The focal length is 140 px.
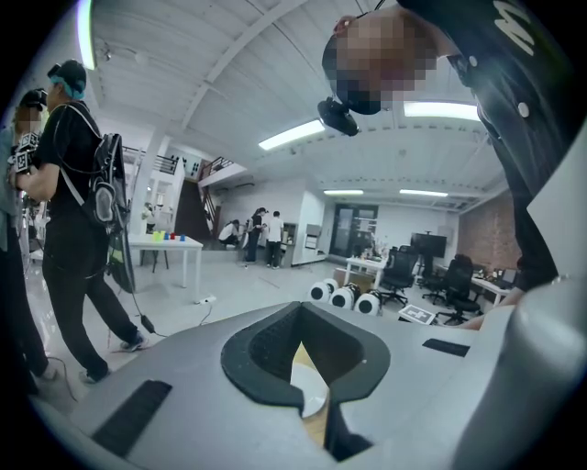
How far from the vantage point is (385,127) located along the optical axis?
5.196 ft

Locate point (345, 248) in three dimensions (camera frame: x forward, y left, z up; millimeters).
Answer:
(5286, -1919, -580)

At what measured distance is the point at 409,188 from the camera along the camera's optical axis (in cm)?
297.9

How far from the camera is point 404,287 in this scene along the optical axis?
1.977 meters

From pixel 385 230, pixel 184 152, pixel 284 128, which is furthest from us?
pixel 184 152

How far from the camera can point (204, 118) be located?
5.875 feet

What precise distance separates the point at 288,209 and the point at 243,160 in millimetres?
1864

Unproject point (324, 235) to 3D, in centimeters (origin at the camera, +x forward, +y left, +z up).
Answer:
(546.5, -110.1, -7.3)

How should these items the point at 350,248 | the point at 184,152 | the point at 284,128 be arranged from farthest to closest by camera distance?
the point at 184,152 > the point at 350,248 > the point at 284,128

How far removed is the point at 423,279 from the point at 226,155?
257.42 inches

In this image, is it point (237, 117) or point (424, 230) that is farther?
point (424, 230)

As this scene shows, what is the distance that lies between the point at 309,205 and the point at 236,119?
2.955m

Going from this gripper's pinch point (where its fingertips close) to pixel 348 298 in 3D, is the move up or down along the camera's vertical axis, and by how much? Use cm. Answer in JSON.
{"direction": "down", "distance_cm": 79.8}

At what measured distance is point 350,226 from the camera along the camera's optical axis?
5.228 m

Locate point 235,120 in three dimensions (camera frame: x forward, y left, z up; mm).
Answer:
(1912, 1073, 1978)

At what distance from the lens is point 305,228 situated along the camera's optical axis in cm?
421.1

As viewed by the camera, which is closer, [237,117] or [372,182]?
[237,117]

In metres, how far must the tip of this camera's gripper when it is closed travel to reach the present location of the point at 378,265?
2.279

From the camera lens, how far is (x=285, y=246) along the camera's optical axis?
3791mm

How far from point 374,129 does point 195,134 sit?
3400 millimetres

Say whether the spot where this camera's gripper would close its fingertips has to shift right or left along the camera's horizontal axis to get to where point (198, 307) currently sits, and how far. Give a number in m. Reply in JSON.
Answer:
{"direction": "left", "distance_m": 1.161}

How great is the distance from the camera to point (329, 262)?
519.2 centimetres

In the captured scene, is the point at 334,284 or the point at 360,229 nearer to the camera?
the point at 334,284

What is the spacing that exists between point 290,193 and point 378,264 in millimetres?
3122

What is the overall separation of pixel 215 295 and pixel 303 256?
9.658 feet

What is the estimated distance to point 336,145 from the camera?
215.6 cm

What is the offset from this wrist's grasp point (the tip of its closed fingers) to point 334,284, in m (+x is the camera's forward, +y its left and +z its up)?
(1.976, -0.588, -0.748)
